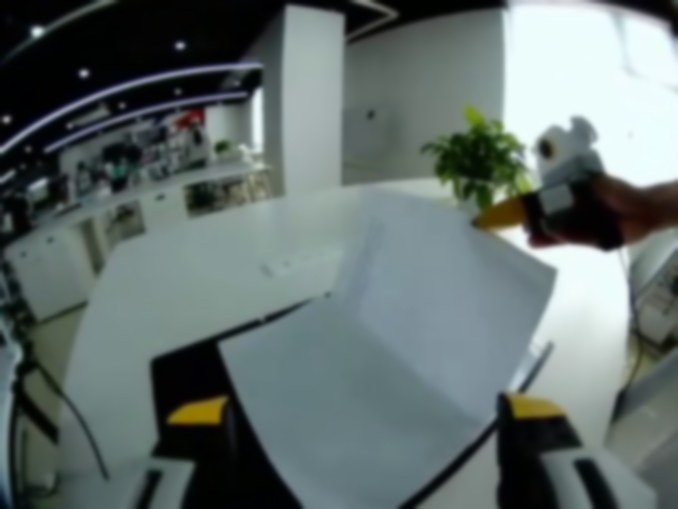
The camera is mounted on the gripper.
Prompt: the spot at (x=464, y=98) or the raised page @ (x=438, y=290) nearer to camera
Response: The raised page @ (x=438, y=290).

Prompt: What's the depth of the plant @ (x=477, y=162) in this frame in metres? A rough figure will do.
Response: 0.8 m.

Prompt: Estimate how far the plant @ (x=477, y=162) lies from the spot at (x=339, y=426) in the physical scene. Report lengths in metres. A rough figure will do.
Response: 0.8 m.

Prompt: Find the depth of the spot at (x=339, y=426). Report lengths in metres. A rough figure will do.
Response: 0.2 m.

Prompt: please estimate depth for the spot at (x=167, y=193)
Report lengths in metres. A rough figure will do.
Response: 1.9 m.

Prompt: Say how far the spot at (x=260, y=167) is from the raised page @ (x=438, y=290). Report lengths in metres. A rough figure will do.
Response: 2.4 m.

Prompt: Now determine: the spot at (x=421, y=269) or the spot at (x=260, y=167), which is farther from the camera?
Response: The spot at (x=260, y=167).

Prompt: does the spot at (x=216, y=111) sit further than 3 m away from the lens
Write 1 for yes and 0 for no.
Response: 1

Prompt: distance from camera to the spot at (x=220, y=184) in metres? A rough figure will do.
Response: 3.8 m.

